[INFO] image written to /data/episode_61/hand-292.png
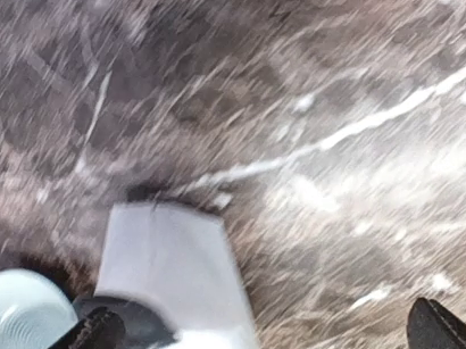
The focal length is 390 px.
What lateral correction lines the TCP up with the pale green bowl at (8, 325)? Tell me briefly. 19.9 centimeters to the left, approximately.
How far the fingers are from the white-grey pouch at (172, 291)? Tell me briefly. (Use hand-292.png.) roughly 8.5 centimeters
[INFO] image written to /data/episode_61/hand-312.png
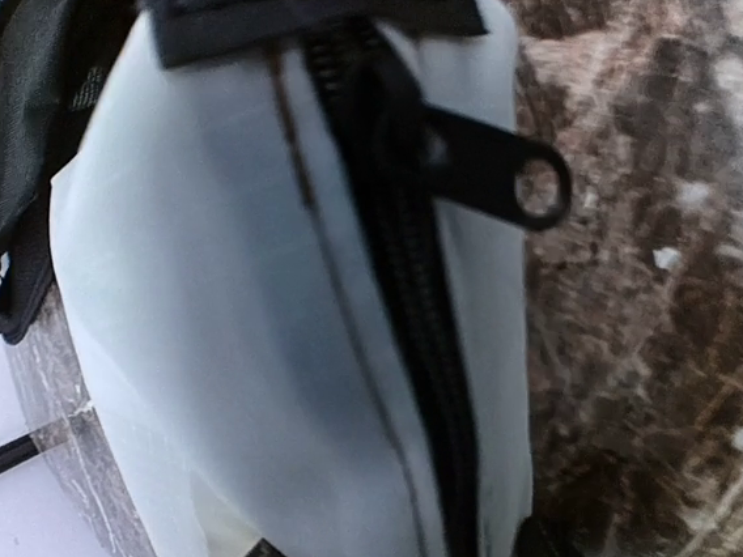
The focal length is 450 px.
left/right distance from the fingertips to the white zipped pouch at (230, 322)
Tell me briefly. Looks like 3.1 centimeters to the left.
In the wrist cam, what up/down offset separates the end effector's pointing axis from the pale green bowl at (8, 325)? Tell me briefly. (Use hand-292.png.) About 15.4 centimeters down.
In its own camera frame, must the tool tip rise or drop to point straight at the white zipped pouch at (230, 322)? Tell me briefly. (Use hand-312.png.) Should be up.
